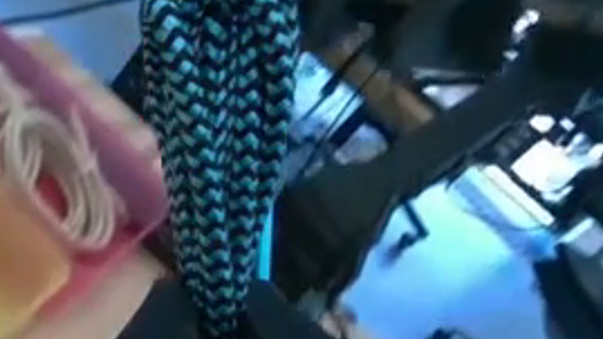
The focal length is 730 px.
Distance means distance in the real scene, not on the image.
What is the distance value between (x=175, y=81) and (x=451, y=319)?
3.237 metres

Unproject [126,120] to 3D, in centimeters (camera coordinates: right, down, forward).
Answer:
(-20.2, -5.7, 81.8)

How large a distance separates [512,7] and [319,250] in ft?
1.100

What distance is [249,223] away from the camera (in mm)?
95

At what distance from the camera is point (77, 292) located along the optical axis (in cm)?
52.9

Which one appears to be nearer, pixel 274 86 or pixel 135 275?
pixel 274 86

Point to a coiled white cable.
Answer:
(21, 142)

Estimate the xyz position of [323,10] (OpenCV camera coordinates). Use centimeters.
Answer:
(0.8, -6.5, 30.8)

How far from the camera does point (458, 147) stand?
2.103 ft

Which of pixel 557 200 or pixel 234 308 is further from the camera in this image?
pixel 557 200

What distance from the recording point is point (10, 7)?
2737mm

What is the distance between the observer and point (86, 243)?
565mm

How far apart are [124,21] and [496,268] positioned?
7.433ft

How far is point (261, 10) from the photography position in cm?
9.2

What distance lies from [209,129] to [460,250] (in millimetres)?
3870

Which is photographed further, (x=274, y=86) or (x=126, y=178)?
(x=126, y=178)

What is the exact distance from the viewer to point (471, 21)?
31.6 centimetres

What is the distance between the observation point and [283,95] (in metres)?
0.093
